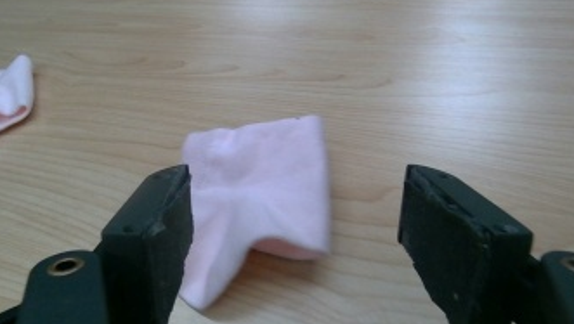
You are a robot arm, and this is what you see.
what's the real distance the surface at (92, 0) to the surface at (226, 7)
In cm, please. It comes to 18 cm.
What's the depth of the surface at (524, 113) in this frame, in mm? Approximately 233 mm.
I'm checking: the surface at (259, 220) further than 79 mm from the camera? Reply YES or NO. YES
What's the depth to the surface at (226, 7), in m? Around 0.38 m.
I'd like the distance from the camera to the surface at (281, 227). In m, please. The camera is 0.17 m from the surface at (281, 227).
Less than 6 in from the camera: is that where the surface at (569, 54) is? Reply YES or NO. NO
